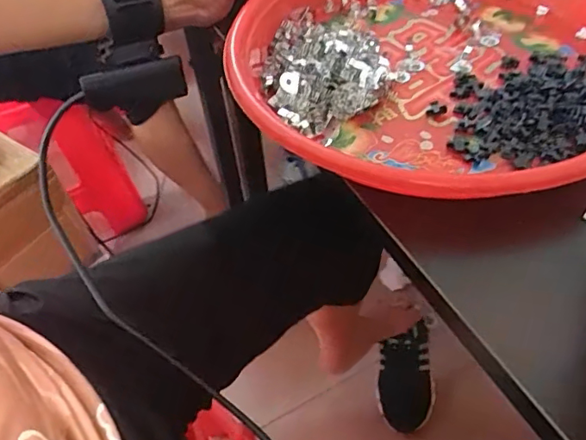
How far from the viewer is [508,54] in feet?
1.072

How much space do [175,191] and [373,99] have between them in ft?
3.327

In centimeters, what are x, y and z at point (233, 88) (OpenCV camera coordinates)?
(-3.2, -7.1, 28.8)

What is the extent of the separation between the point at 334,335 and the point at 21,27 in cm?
58.3

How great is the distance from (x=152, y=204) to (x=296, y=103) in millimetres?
1044

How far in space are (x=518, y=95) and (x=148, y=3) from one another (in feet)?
0.765

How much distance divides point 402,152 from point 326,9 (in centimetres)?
15.3

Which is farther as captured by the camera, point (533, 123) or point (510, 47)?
point (510, 47)

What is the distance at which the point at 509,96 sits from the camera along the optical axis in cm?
29.1

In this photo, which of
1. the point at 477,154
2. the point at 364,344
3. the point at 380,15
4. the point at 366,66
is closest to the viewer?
the point at 477,154

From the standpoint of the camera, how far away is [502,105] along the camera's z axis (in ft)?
0.942

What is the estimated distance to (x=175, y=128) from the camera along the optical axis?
925 mm

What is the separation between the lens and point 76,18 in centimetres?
33.2

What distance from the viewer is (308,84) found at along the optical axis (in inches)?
12.16

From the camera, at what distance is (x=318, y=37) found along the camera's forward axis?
1.075ft

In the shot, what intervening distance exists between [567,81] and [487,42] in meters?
0.065

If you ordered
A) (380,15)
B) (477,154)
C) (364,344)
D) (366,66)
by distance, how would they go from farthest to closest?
1. (364,344)
2. (380,15)
3. (366,66)
4. (477,154)

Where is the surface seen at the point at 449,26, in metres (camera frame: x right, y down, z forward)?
(0.104, -0.128, 0.354)

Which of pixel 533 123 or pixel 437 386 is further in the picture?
pixel 437 386

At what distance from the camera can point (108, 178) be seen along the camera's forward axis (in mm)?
1110

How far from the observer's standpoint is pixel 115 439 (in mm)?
254

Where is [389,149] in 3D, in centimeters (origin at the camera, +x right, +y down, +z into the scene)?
(5.2, -3.8, 28.7)

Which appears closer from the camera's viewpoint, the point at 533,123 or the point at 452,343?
the point at 533,123
